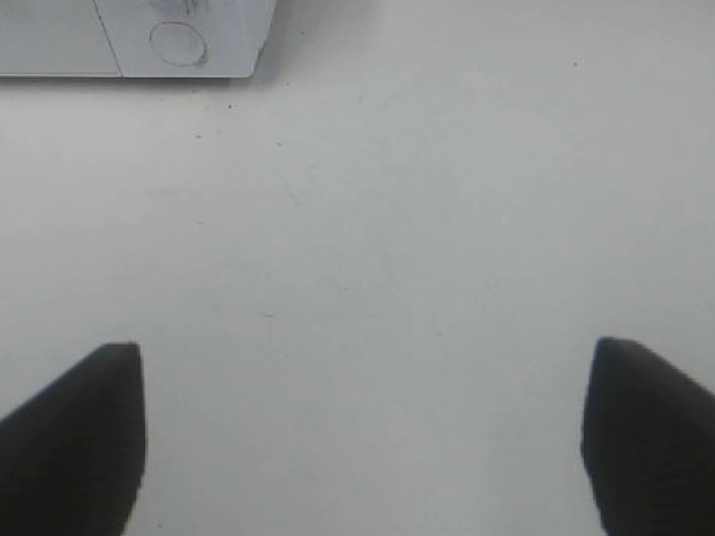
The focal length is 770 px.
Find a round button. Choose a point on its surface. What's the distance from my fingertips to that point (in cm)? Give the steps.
Where the fingertips would meet: at (364, 395), depth ≈ 12.0 cm
Round button: at (175, 40), depth ≈ 50.9 cm
Forward = object depth - fingertip depth = 50.9 - 12.0 = 38.9 cm
Right of the fingertips ≈ -12.4 cm
Down from the fingertips ≈ -13.3 cm
Straight-line distance = √(forward² + right² + down²) = √(38.9² + (-12.4)² + (-13.3)²) = 42.9 cm
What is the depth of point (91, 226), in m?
0.468
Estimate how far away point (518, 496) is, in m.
0.345
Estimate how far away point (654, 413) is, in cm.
9.7
